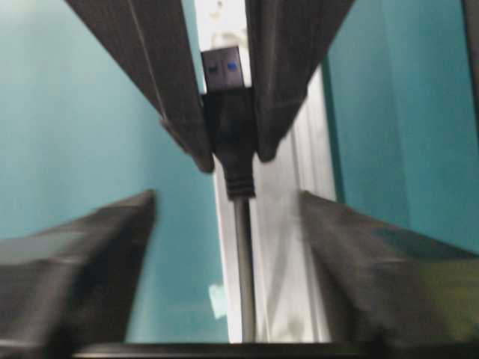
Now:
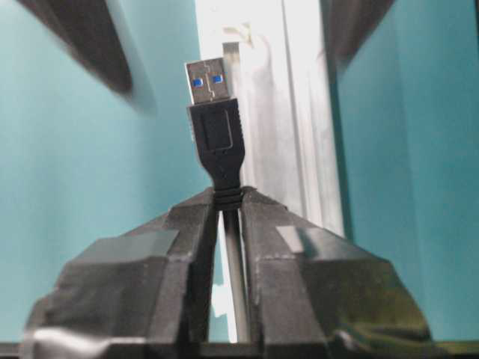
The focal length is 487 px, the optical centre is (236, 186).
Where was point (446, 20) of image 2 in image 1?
[433, 28]
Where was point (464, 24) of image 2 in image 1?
[451, 32]
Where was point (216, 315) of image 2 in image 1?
[216, 316]
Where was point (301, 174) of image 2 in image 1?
[298, 171]
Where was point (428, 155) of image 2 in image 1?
[420, 155]
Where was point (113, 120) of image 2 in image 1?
[116, 125]
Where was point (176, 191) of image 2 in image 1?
[176, 192]
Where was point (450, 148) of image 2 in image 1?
[441, 149]
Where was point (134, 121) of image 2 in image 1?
[136, 125]
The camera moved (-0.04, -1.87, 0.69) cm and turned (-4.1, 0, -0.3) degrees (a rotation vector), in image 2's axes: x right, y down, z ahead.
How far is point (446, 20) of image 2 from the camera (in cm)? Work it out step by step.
In image 1: (433, 28)
Lens distortion: small
Without the rotation = (433, 28) rotated by (4.1, 0, 0.3) degrees = (439, -10)
Disparity in y = -10 - 20 = -30 px
Pixels from centre = -10 - 186 = -196 px
Depth = (focal length * move down - pixels from centre * move ahead) / disparity = (487 * (-1.87) - (-196) * 0.69) / (-30) = (-910.69 - (-135.24)) / (-30) = -775.45 / (-30) = 25.8 cm
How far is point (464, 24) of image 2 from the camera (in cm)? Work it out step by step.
In image 1: (451, 32)
Lens distortion: small
Without the rotation = (451, 32) rotated by (4.1, 0, 0.3) degrees = (457, -6)
Disparity in y = -6 - 24 = -30 px
Pixels from centre = -6 - 186 = -192 px
Depth = (focal length * move down - pixels from centre * move ahead) / disparity = (487 * (-1.87) - (-192) * 0.69) / (-30) = (-910.69 - (-132.48)) / (-30) = -778.21 / (-30) = 25.9 cm
